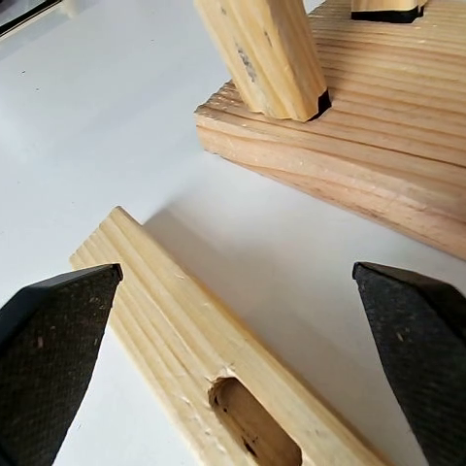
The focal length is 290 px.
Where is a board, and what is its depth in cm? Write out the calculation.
Pixel: (242, 410)
Endpoints: (171, 417), (251, 334)
Span in pixels = √((251 − 171)² + (417 − 334)²) = 115 px
Actual span ≈ 3.5 cm
Distance from the camera = focal length × actual span / span in pixels = 290 × 3.5 / 115 = 8.8 cm
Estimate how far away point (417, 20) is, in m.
0.163
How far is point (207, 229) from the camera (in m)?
0.156
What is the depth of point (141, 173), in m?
0.198
